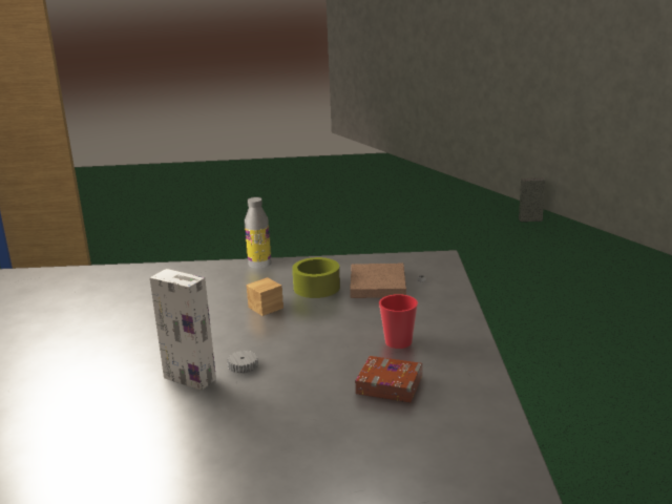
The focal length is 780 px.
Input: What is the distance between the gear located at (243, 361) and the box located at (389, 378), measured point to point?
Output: about 0.26m
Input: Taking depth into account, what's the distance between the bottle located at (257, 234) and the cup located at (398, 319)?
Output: about 0.47m
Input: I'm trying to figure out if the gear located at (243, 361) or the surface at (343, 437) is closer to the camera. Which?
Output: the surface at (343, 437)
